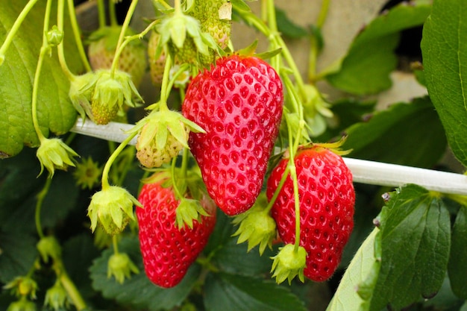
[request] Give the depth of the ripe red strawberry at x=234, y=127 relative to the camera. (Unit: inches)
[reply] 10.8in
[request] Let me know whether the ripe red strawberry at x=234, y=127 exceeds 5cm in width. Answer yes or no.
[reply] No
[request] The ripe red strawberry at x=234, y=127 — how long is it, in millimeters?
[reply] 49mm
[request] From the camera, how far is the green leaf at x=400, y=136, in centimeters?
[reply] 38.1cm
